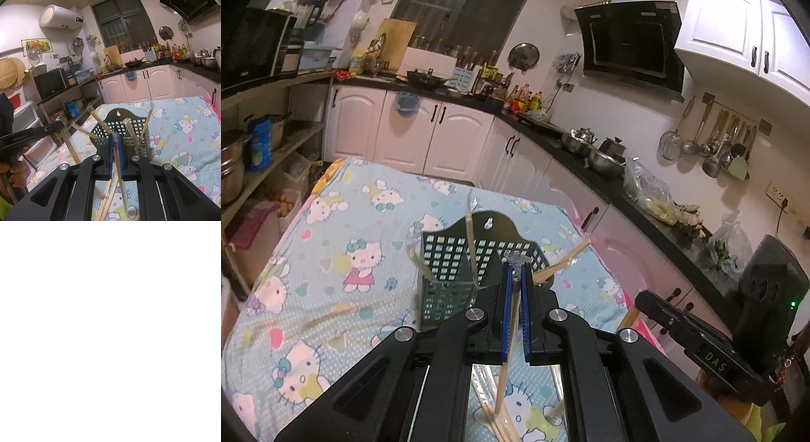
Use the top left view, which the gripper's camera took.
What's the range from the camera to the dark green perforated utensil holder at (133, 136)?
The dark green perforated utensil holder at (133, 136) has a depth from the camera of 10.2 in.
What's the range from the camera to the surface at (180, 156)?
The surface at (180, 156) has a depth from the camera of 9.3 in.
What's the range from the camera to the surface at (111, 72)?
The surface at (111, 72) has a depth from the camera of 80.2 in.
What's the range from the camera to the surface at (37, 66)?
The surface at (37, 66) has a depth from the camera of 30.1 in.
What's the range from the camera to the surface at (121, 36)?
The surface at (121, 36) has a depth from the camera of 74.3 in.
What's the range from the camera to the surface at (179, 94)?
The surface at (179, 94) has a depth from the camera of 46.0 in.
